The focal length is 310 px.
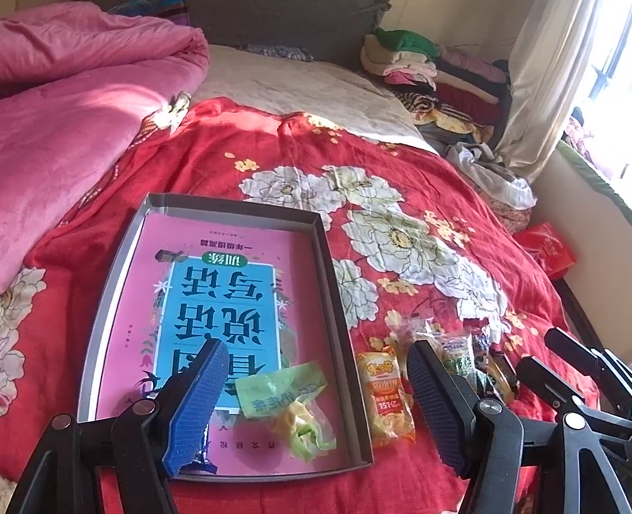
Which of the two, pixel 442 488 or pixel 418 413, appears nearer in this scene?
pixel 442 488

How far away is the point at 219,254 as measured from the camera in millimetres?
340

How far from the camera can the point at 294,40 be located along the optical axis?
1.61 m

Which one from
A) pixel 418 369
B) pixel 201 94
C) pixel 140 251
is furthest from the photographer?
pixel 201 94

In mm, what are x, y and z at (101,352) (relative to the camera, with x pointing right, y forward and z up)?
(-187, 216, -82)

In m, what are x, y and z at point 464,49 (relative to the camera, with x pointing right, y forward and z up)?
(1.096, 1.749, 1.554)

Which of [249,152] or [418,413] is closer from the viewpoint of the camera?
[418,413]

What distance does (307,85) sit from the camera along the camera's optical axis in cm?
107.8

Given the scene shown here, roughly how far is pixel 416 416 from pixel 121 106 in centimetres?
64.6

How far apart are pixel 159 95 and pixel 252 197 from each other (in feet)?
1.22

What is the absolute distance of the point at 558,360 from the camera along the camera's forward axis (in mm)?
358

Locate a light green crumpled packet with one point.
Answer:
[287,396]

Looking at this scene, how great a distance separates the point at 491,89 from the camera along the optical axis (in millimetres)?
1519

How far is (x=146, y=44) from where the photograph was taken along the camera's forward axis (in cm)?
57.3

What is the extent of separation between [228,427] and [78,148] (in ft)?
1.32

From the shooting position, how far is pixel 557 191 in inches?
54.11

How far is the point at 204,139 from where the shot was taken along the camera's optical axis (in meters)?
0.51

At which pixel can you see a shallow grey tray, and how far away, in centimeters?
(338, 318), 30.1 centimeters

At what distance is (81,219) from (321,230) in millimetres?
306
